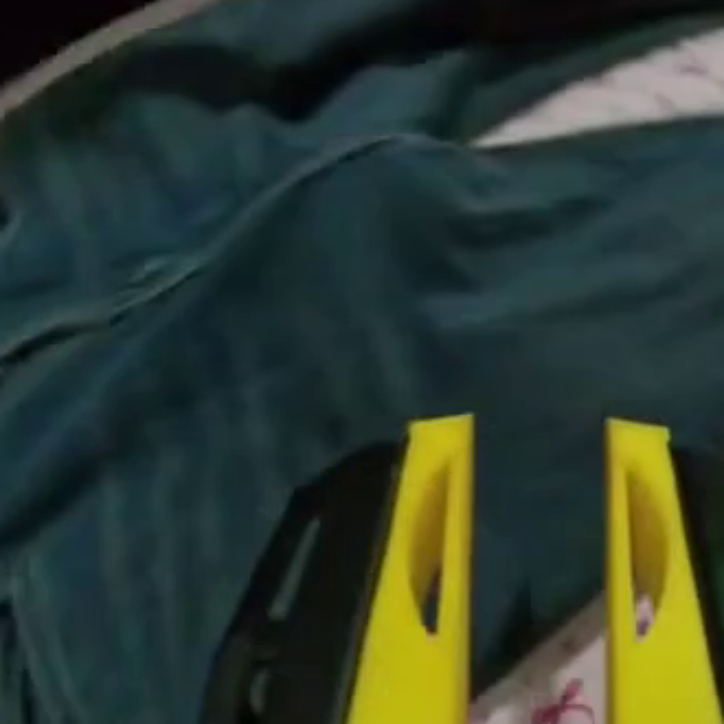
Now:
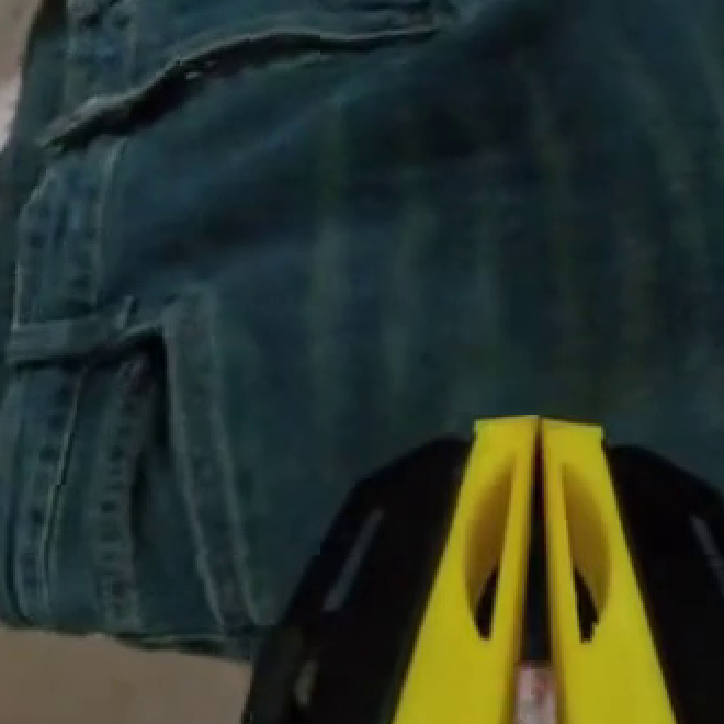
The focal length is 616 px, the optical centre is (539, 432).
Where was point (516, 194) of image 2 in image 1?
[235, 435]
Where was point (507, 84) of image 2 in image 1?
[216, 344]
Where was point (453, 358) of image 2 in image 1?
[209, 577]
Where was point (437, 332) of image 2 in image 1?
[196, 559]
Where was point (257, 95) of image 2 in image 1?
[43, 387]
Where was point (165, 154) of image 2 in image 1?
out of view
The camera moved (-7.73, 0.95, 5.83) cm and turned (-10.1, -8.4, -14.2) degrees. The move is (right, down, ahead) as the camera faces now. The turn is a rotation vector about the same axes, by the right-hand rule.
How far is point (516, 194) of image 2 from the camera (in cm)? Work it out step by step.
Match in image 1: (235, 435)
Lens distortion: too large to triangulate
Depth by eye: about 19.8 cm
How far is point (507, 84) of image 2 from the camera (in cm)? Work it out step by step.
Match in image 1: (216, 344)
Lens distortion: too large to triangulate
Depth by eye: about 20.0 cm
